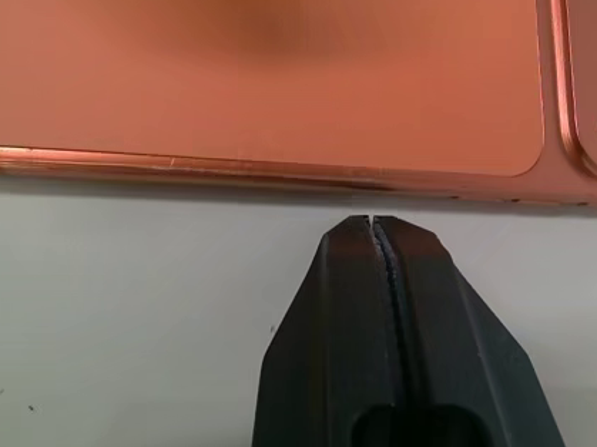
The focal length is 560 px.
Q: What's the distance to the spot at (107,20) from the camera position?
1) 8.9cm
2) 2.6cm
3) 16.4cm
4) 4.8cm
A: 1
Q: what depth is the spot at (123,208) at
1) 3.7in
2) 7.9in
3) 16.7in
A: 1
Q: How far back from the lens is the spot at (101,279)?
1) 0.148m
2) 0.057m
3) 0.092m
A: 3
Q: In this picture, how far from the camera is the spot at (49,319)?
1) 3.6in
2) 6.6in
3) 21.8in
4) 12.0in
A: 1
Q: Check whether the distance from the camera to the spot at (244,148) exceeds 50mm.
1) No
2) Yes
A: 2
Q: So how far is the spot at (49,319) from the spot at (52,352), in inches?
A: 0.2in
